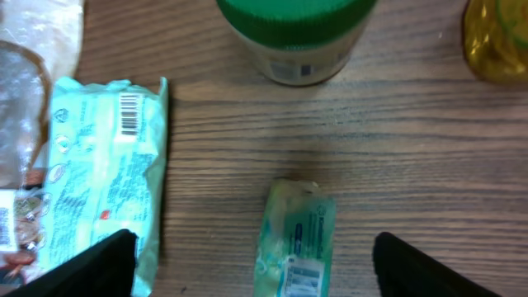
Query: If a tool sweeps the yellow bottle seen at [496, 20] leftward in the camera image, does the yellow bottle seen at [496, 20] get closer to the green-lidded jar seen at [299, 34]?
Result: yes
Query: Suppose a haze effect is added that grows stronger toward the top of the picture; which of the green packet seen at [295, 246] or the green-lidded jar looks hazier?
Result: the green-lidded jar
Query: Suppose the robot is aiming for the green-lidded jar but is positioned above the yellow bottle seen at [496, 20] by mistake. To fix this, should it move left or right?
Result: left
